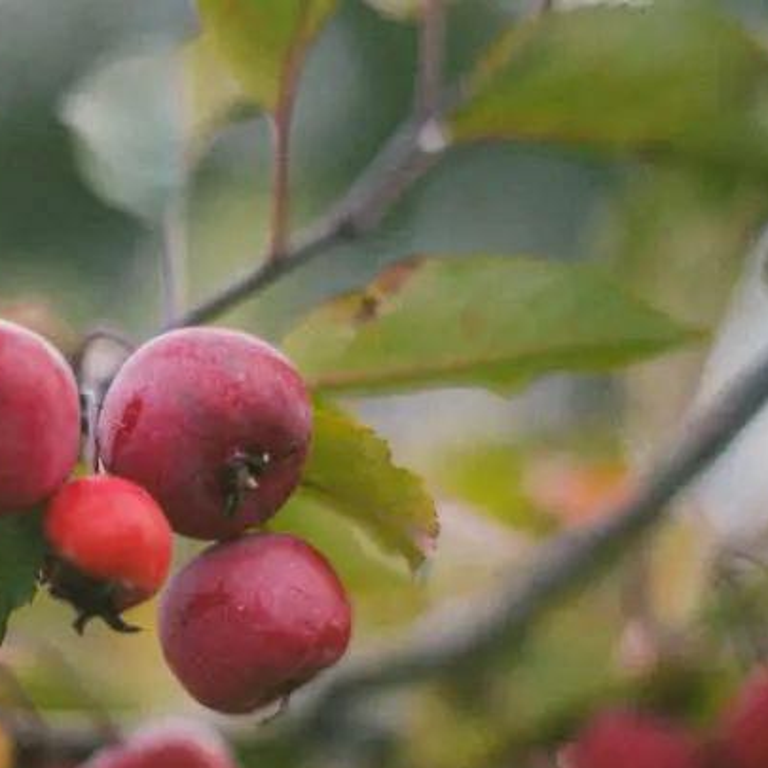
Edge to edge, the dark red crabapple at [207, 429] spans 0.9 in.
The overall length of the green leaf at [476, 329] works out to 2.0 in.
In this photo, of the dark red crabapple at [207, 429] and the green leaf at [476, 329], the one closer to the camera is the dark red crabapple.
